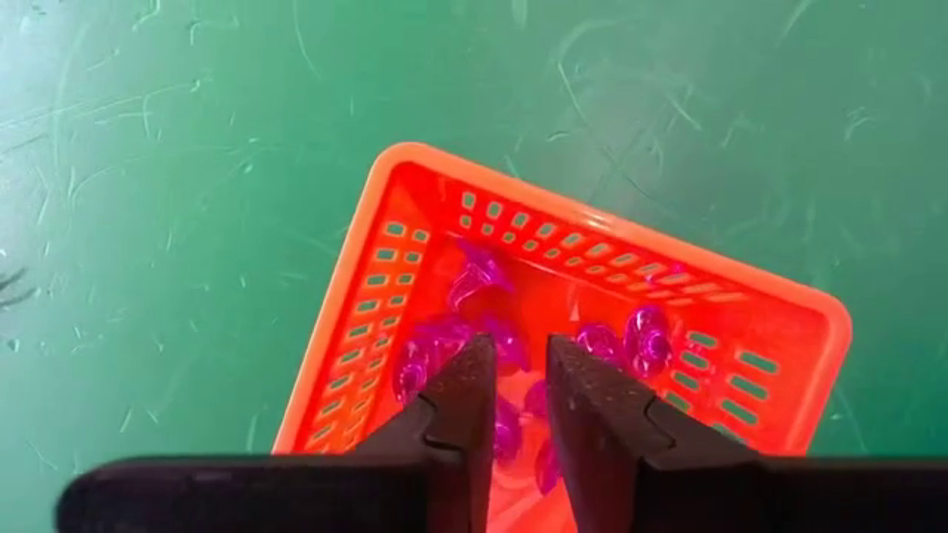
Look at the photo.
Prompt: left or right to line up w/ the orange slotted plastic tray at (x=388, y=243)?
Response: That's left.

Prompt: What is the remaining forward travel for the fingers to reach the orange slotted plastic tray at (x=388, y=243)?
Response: 2 cm ahead.

